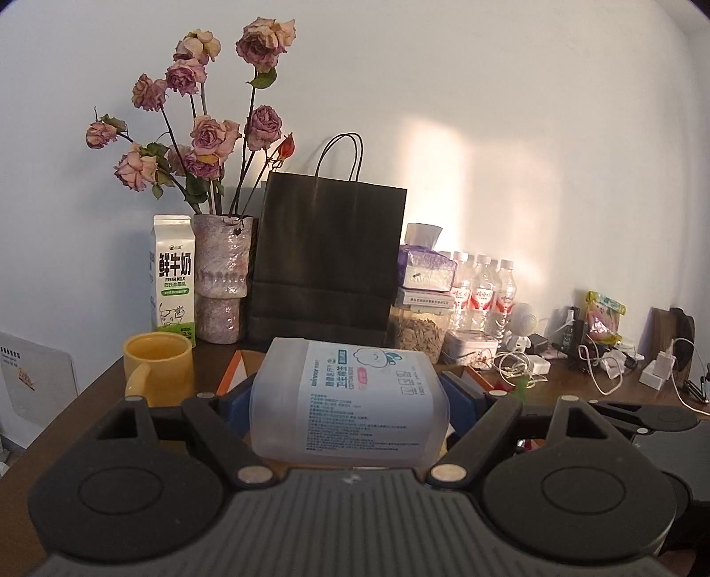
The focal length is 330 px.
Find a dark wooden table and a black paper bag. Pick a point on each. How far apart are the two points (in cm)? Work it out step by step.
Dark wooden table: pixel (80, 409), depth ~ 29.5 cm
Black paper bag: pixel (329, 262), depth ~ 58.0 cm
Offset in the image plane ~ 36.4 cm
Depth offset = 58.0 - 29.5 = 28.5 cm
Straight-line distance = sqrt(offset in the image plane**2 + depth offset**2) = sqrt(36.4**2 + 28.5**2) = 46.2 cm
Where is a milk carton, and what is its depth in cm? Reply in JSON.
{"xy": [174, 278], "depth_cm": 49.4}
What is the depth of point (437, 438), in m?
0.123
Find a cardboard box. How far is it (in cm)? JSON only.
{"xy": [233, 371], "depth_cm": 35.8}
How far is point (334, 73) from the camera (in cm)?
58.9
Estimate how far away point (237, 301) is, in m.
0.589
